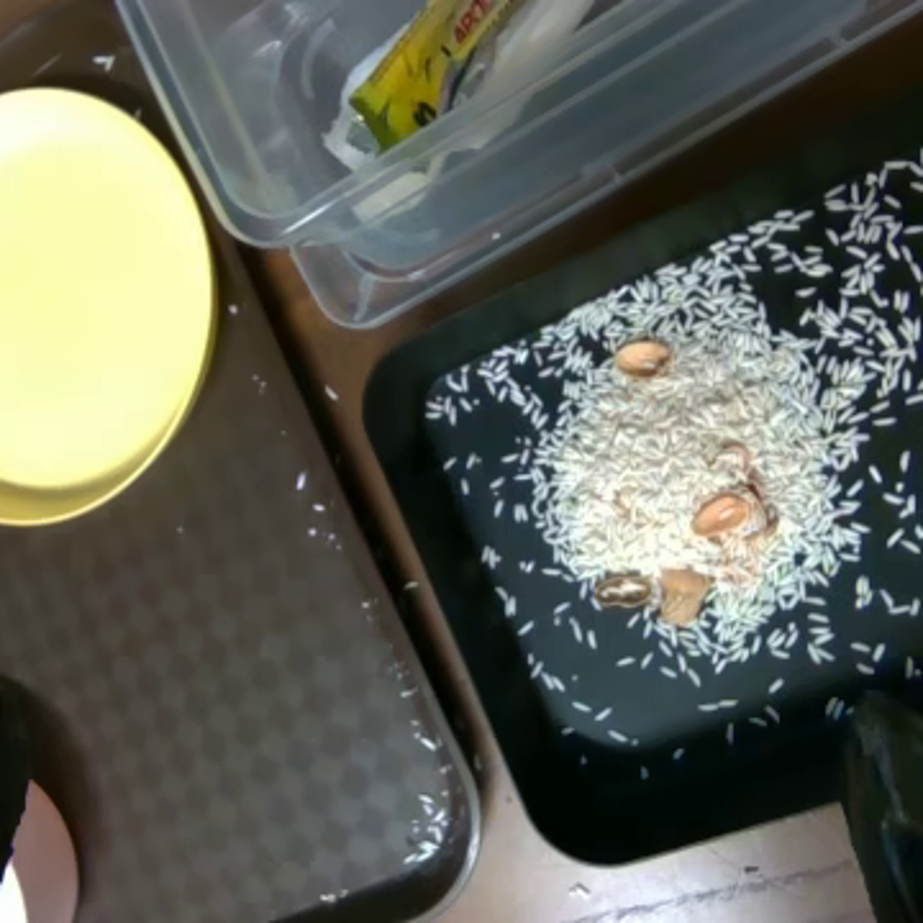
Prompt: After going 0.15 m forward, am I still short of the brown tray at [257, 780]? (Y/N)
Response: Y.

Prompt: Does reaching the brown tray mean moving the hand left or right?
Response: left

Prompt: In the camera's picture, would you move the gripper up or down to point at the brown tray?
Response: down

